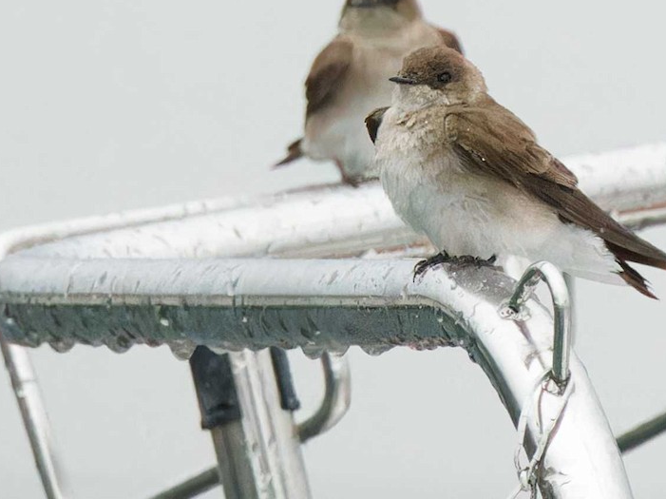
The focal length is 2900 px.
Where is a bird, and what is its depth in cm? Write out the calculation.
Position in the image: (490, 181)
Endpoints: (390, 104), (655, 297)
Apparent size = √((655 − 390)² + (297 − 104)²) = 328 px
Physical size ≈ 12.0 cm
Distance = focal length × physical size ÷ apparent size = 2900 × 12.0 ÷ 328 = 106.1 cm
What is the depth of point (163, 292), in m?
0.890
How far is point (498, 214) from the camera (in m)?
1.055
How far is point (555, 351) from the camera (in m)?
0.739
